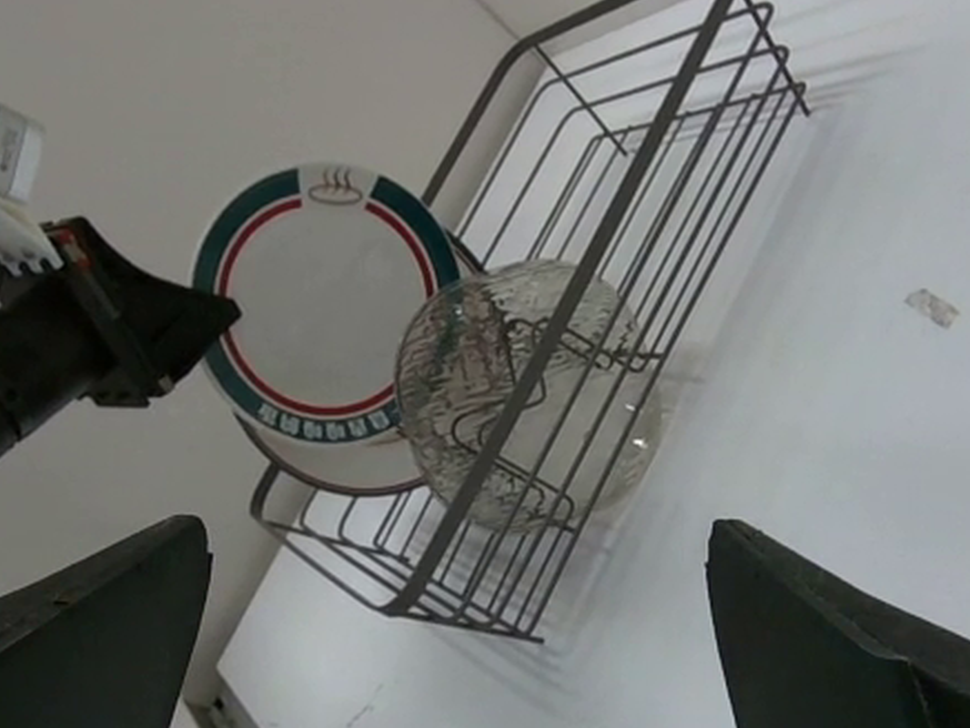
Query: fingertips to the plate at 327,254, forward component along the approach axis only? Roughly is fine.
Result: 14 in
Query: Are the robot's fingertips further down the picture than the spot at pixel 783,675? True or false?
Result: False
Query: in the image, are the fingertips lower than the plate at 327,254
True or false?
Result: True
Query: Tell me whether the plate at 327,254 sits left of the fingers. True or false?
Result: True
